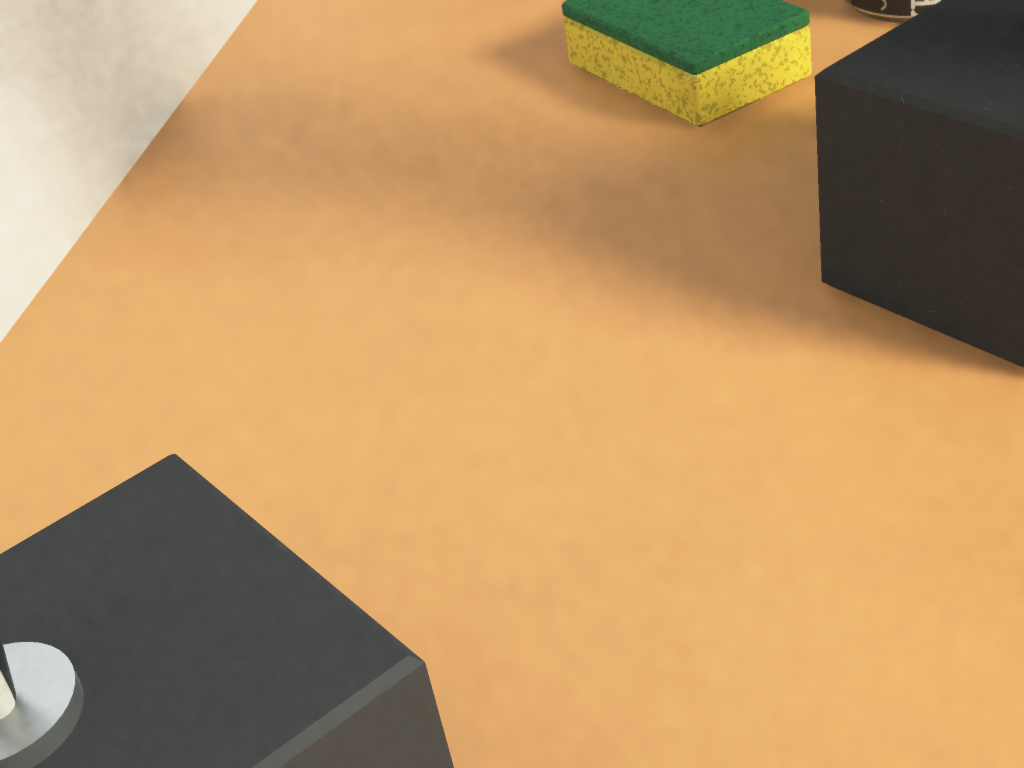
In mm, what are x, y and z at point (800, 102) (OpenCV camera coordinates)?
(112, -109, 571)

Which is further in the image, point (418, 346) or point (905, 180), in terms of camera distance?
point (418, 346)

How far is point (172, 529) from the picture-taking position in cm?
31.3

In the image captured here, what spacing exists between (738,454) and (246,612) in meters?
0.169

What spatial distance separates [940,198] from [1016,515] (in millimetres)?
93

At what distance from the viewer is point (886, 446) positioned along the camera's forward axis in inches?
15.91

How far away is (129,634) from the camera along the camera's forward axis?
289 mm

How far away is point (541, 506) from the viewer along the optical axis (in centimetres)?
40.6

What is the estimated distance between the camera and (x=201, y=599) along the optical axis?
0.966 feet

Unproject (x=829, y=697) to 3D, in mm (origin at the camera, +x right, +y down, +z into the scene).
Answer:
(73, 72, 338)

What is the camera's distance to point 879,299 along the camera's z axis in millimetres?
452

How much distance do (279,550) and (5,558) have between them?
61 mm

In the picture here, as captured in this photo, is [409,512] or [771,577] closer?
[771,577]

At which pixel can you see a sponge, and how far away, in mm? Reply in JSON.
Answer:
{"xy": [691, 50], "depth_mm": 557}

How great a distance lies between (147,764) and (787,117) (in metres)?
0.385

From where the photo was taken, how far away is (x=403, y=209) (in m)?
0.552

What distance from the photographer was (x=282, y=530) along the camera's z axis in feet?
1.361

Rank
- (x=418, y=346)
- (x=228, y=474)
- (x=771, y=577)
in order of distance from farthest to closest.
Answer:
(x=418, y=346)
(x=228, y=474)
(x=771, y=577)
